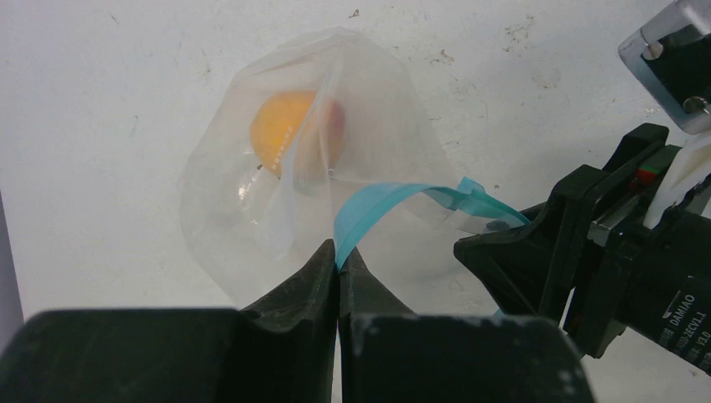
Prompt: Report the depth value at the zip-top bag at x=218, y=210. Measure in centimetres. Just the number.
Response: 36.9

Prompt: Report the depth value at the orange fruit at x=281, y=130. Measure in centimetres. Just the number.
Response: 28.9

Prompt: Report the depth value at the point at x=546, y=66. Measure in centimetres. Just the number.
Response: 31.7

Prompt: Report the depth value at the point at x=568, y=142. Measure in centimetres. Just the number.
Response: 31.1

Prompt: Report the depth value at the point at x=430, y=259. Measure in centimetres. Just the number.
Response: 33.0

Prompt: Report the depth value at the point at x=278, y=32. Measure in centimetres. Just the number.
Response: 36.3

